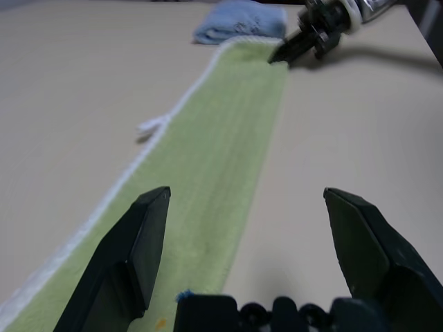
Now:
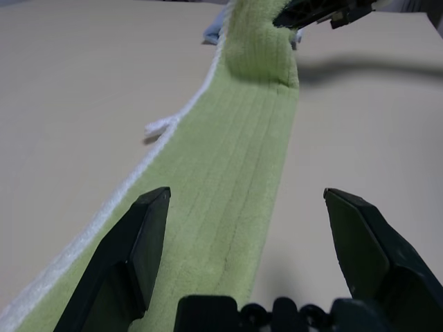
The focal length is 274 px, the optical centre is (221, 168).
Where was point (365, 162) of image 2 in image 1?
[340, 154]
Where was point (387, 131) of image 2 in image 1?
[363, 125]
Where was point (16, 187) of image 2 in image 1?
[20, 186]
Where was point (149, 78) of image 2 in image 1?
[141, 80]
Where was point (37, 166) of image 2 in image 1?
[37, 166]
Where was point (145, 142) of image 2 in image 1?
[137, 141]
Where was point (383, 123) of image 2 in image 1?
[360, 117]
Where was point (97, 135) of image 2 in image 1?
[92, 136]
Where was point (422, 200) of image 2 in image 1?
[390, 187]
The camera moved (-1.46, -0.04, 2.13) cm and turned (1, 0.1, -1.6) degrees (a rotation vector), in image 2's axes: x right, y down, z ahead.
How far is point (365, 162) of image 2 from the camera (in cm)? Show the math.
Same point in image 1: (340, 154)
Lens distortion: small
With the camera's turn undone = (340, 154) rotated by (-1, -0.1, 1.6) degrees = (340, 162)
Disparity in x = 340 − 365 = -25 px
Pixels from centre = 340 − 221 = 119 px
Depth = (focal length × move right − pixels from centre × move ahead) / disparity = (274 × (-1.46) − 119 × 2.13) / (-25) = (-400.04 − 253.47) / (-25) = -653.51 / (-25) = 26.1 cm
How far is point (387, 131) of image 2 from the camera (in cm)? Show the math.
Same point in image 1: (363, 125)
Lens distortion: small
With the camera's turn undone = (363, 125) rotated by (-1, -0.1, 1.6) degrees = (363, 134)
Disparity in x = 363 − 387 = -24 px
Pixels from centre = 363 − 221 = 142 px
Depth = (focal length × move right − pixels from centre × move ahead) / disparity = (274 × (-1.46) − 142 × 2.13) / (-24) = (-400.04 − 302.46) / (-24) = -702.5 / (-24) = 29.3 cm
